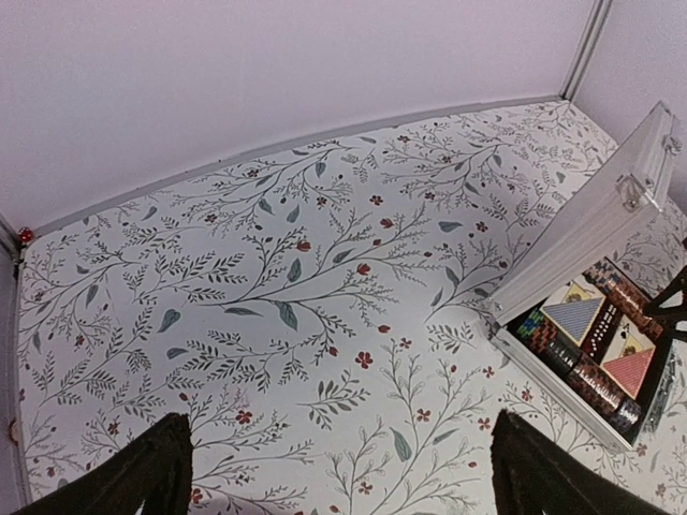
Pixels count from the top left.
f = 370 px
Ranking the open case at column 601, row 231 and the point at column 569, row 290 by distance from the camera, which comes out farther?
The point at column 569, row 290

